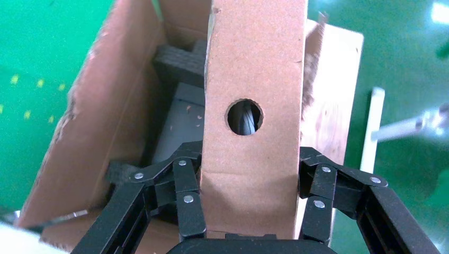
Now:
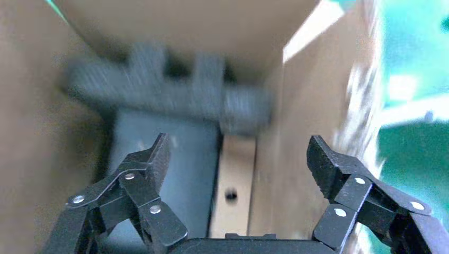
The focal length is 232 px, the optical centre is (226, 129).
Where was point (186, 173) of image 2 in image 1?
hidden
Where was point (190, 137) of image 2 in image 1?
hidden
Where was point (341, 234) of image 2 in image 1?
on the gripper
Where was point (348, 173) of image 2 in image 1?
on the gripper
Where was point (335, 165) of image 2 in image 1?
on the gripper
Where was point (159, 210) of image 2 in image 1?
on the gripper
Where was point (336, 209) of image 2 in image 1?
on the gripper
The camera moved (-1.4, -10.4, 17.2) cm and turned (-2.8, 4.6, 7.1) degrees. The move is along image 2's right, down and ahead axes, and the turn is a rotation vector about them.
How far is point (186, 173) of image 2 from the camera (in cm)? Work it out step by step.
Same point in image 1: hidden, so can't triangulate
Estimated depth ≈ 36.6 cm
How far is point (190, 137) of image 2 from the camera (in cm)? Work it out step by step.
Same point in image 1: hidden, so can't triangulate
Estimated depth ≈ 36.6 cm
